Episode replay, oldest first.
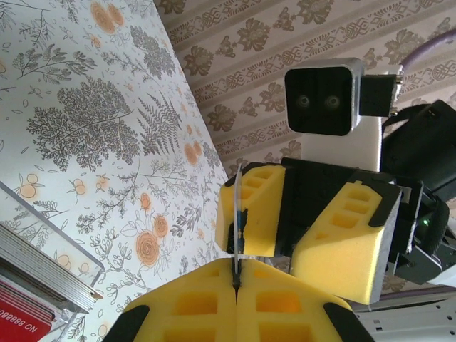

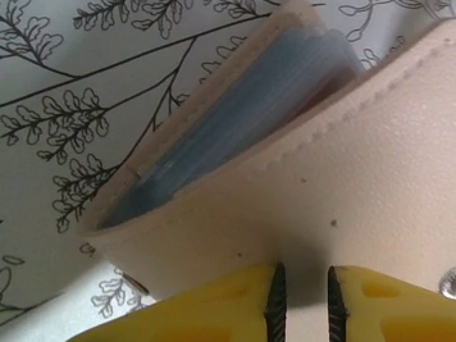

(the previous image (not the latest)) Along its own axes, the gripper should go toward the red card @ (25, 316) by 10.0 cm left and 4.8 cm down.
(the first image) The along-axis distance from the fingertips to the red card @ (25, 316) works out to 1.8 cm.
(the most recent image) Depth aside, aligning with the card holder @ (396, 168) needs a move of 1.5 cm right and 2.3 cm up.
